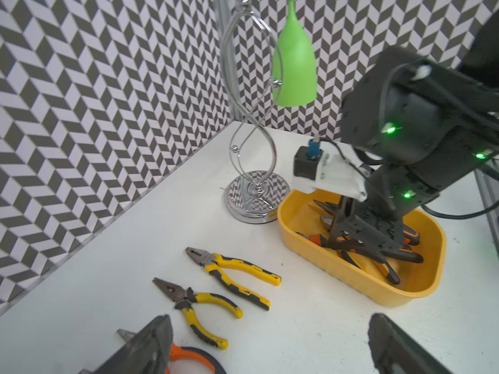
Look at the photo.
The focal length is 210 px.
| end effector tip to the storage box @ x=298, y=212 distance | 34.4 cm |
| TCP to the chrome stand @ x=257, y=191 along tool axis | 34.9 cm |
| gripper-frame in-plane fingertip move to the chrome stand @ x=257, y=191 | left 0.3 cm; down 10.1 cm |
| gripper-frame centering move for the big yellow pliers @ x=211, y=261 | left 8.0 cm; down 16.0 cm |
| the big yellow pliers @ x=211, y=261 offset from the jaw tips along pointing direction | 21.0 cm |
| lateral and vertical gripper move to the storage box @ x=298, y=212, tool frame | right 8.2 cm; down 12.6 cm |
